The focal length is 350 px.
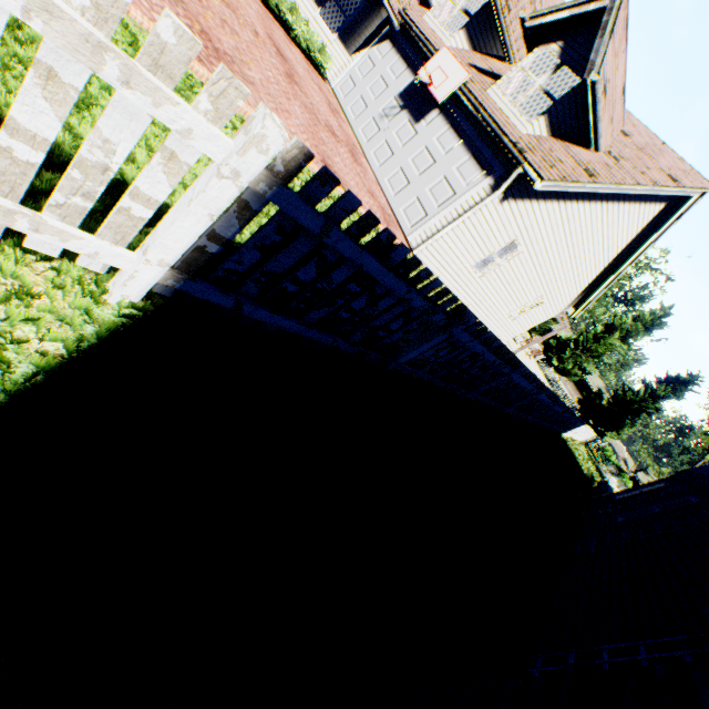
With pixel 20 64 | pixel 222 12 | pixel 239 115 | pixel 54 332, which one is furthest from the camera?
pixel 222 12

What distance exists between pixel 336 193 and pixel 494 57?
34.0 feet

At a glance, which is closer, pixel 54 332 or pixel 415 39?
pixel 54 332

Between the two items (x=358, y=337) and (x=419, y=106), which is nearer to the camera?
(x=358, y=337)

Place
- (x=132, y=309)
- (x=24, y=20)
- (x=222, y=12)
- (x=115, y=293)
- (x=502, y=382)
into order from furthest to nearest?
1. (x=222, y=12)
2. (x=502, y=382)
3. (x=132, y=309)
4. (x=115, y=293)
5. (x=24, y=20)

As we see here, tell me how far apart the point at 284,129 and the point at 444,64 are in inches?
482

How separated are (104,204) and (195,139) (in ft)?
3.99

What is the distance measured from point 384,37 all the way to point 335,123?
5305 mm

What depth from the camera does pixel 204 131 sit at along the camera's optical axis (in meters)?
1.42

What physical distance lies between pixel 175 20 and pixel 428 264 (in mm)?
10101

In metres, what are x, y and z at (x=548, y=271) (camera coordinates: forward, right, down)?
(13.29, 7.29, -3.09)

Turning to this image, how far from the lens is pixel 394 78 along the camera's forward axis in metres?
12.5

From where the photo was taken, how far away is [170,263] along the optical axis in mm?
1870

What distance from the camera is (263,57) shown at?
8109 millimetres

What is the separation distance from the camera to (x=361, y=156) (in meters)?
12.1

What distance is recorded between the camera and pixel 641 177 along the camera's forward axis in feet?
32.2

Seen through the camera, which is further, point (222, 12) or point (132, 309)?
point (222, 12)

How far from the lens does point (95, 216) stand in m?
2.15

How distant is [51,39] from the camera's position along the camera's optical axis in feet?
3.55

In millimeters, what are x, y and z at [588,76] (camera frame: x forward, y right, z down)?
(8211, 5427, -6428)

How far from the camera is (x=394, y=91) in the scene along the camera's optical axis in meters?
12.3

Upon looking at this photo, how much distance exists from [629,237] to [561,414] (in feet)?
22.9

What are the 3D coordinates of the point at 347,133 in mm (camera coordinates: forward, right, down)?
(12148, -247, -7574)
